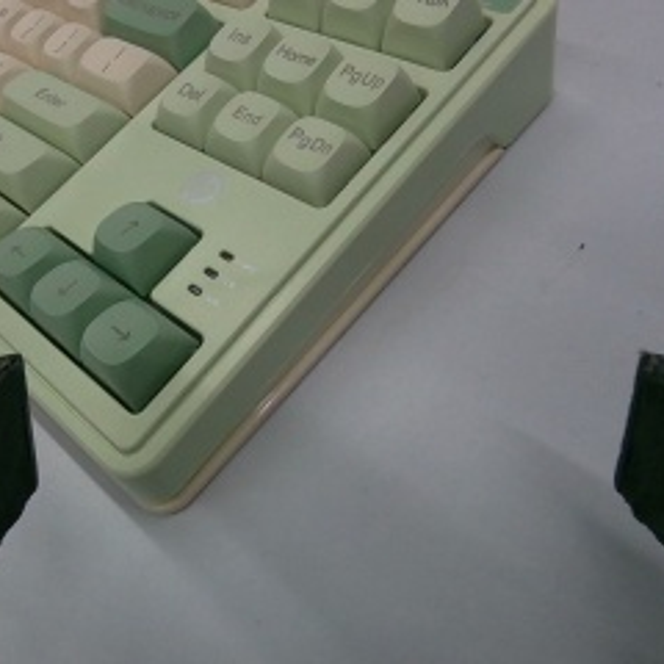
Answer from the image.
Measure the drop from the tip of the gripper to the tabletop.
Around 0.021 m
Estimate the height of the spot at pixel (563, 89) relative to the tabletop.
Around 0.000 m
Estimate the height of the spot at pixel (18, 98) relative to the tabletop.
Around 0.030 m
